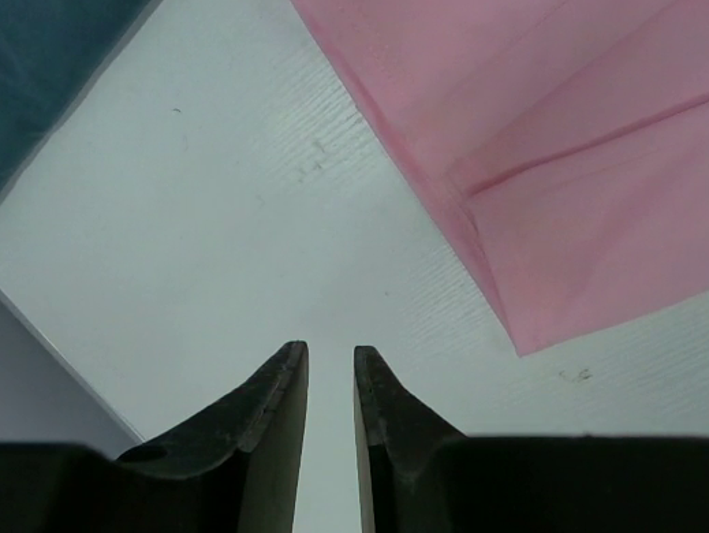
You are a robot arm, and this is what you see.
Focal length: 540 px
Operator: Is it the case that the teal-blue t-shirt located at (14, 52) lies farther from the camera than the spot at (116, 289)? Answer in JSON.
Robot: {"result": false}
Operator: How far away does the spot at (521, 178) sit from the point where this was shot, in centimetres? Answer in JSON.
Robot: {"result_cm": 26.6}
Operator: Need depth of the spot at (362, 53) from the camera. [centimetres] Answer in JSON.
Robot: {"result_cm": 26.5}
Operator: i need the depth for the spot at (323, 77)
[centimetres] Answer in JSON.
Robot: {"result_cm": 27.3}
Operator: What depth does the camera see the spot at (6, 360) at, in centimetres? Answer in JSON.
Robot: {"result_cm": 39.0}
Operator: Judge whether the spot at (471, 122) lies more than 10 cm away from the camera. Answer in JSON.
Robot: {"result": true}
